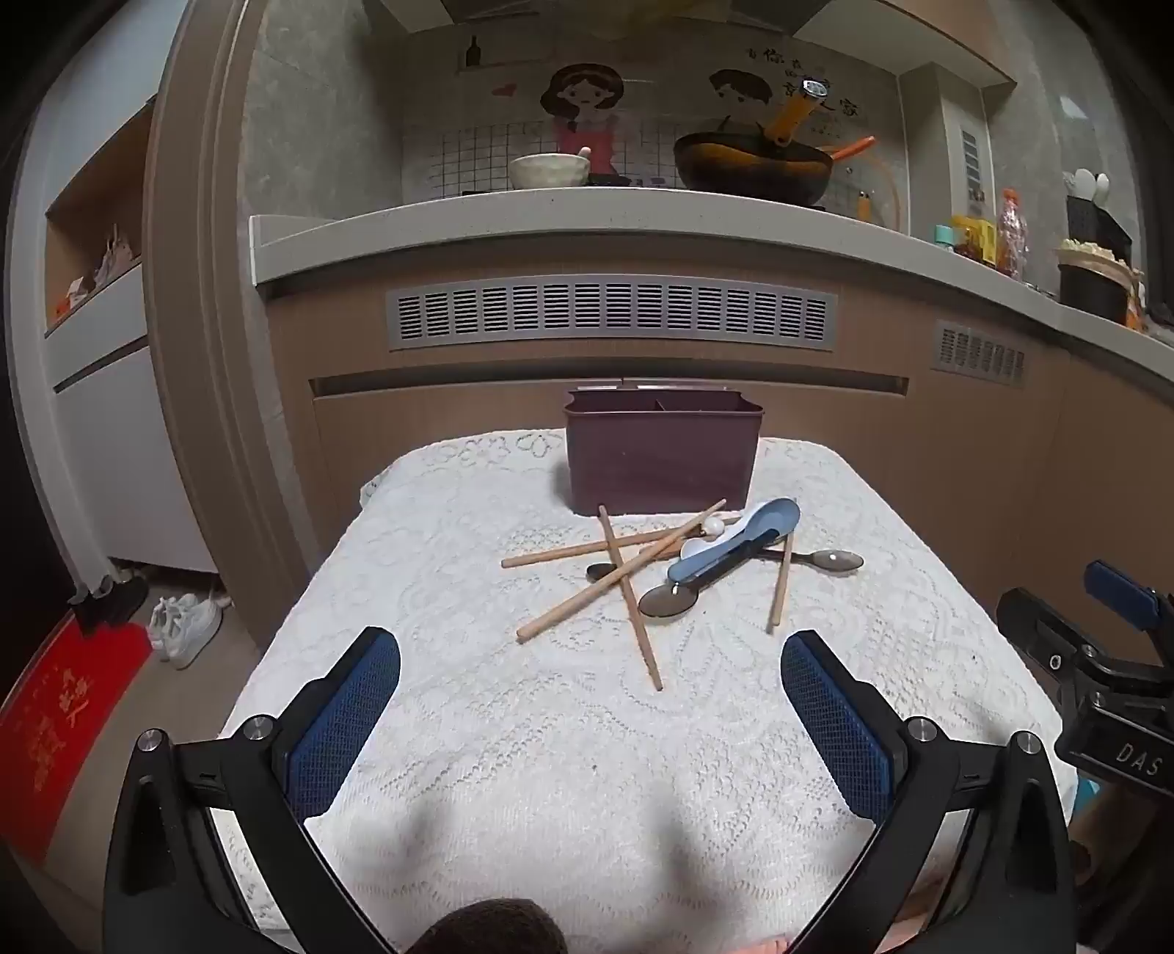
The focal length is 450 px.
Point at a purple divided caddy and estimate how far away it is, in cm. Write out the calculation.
Location: (642, 448)
Endpoints: (567, 453), (756, 446)
Span in the image = sqrt((756 - 567)^2 + (453 - 446)^2) = 189 px
True span: about 18.1 cm
Depth = focal length * true span / span in the image = 450 * 18.1 / 189 = 43.1 cm
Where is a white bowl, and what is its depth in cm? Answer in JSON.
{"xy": [544, 170], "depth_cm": 48.7}
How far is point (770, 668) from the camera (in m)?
0.266
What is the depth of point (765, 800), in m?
0.183
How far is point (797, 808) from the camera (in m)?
0.175
